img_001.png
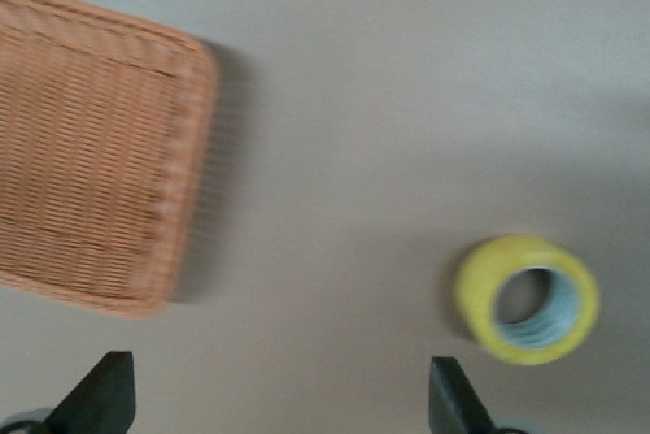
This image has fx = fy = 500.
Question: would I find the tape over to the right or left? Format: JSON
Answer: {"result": "right"}

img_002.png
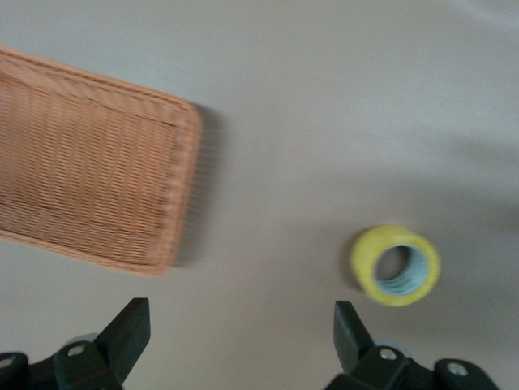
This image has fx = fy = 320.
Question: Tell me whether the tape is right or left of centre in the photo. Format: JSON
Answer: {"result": "right"}

